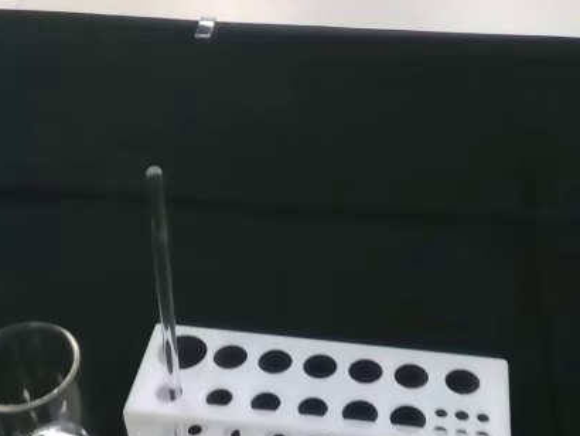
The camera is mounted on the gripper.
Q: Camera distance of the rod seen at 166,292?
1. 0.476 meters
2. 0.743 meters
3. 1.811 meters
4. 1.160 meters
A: 1
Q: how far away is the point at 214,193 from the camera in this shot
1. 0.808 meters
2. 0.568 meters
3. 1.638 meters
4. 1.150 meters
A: 1
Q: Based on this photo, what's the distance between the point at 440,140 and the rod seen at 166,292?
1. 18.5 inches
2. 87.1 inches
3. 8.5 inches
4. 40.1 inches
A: 1
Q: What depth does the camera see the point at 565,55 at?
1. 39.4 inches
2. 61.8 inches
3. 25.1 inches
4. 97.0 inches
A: 1
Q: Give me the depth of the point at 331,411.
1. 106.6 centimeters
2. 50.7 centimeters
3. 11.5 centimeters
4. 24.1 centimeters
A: 2
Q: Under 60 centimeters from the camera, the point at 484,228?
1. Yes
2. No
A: 2
